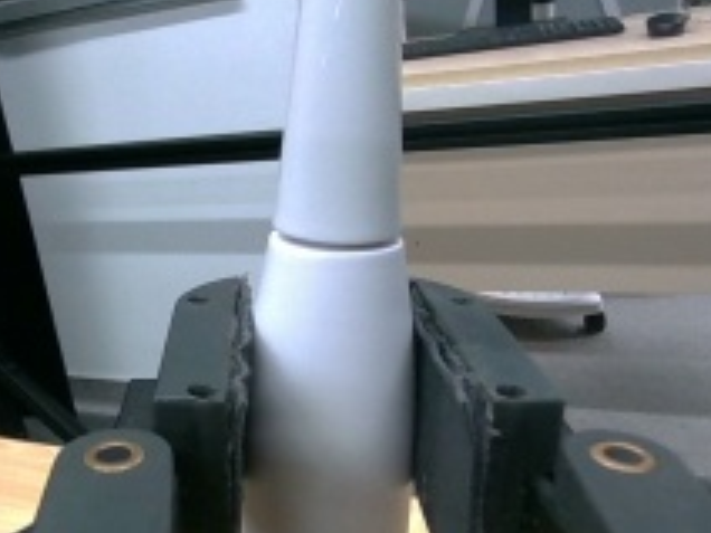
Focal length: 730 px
distance camera the spot at pixel (135, 108)
I need it in m. Number only.
1.5
Find how much deeper the spot at pixel (518, 316) is than the spot at pixel (367, 102) in this image. I need it in m. Number only.
1.8
Estimate the distance from the camera to the spot at pixel (504, 8). I need it in m. Number only.
1.7
At what distance from the camera does the spot at pixel (430, 65) appear (m)? Number only.
1.4
What is the true 3D distance from the spot at pixel (5, 434) to the spot at pixel (430, 65) (m)? Number only.
1.1
